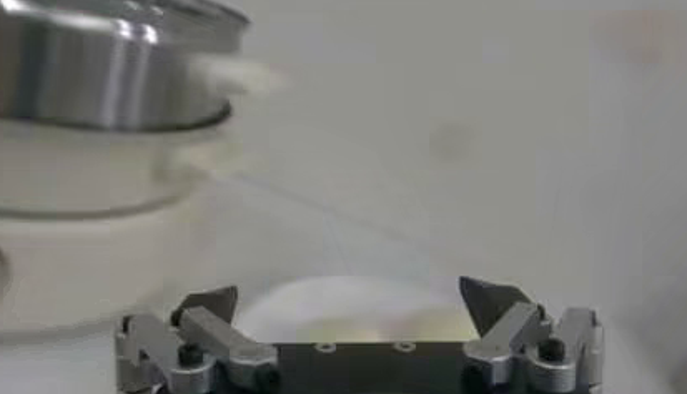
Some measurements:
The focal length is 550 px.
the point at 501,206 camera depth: 65.1cm
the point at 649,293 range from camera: 63.9cm
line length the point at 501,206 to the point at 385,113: 17.5cm
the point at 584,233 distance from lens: 63.8cm
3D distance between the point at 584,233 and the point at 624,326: 12.1cm
